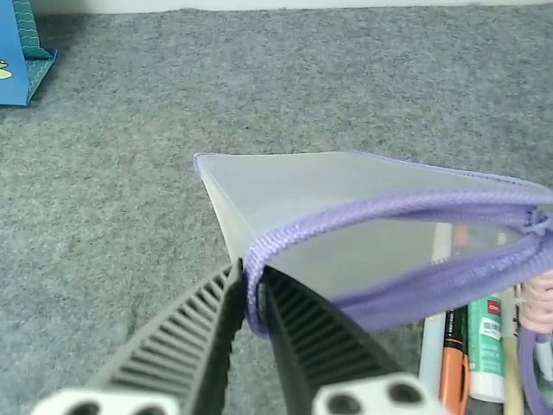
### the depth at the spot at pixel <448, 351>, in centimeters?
24.1

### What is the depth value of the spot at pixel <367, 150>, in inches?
13.2

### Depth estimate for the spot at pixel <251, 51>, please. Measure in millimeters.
404

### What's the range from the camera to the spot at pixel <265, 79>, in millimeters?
382

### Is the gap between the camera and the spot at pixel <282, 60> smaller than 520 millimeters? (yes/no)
Yes.

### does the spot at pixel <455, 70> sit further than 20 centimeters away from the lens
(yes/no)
Yes.

